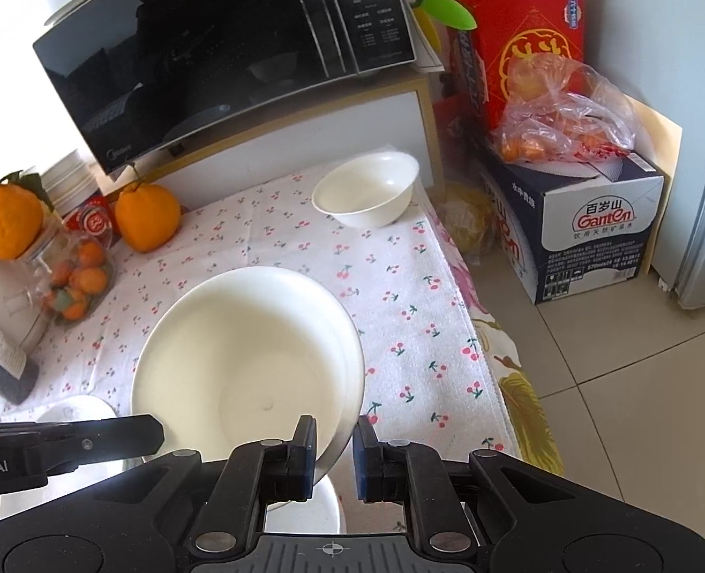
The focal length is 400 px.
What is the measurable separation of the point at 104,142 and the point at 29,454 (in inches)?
19.69

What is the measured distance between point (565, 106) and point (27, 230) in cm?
75.0

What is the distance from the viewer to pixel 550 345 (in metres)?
0.616

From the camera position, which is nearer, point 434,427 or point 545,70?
point 434,427

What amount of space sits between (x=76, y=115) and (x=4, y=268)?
0.234m

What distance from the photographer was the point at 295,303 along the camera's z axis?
165mm

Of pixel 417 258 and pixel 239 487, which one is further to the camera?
pixel 417 258

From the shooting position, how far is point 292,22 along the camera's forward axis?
403 millimetres

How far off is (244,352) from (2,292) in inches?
18.81

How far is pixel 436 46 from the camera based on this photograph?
1.655ft

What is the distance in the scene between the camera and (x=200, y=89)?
1.434 feet

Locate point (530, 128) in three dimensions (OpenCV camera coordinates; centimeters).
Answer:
(27.1, -24.6, 53.8)

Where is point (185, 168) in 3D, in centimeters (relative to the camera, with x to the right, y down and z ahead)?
(-24.6, -18.2, 54.7)

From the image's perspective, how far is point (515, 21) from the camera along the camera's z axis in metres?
0.489

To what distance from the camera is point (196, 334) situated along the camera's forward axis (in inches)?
6.87

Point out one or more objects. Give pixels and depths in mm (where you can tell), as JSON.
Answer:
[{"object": "dark water carton", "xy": [595, 226]}, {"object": "red box", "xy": [519, 39], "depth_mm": 517}]

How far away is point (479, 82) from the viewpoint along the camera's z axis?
0.604 m

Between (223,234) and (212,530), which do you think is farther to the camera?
(223,234)
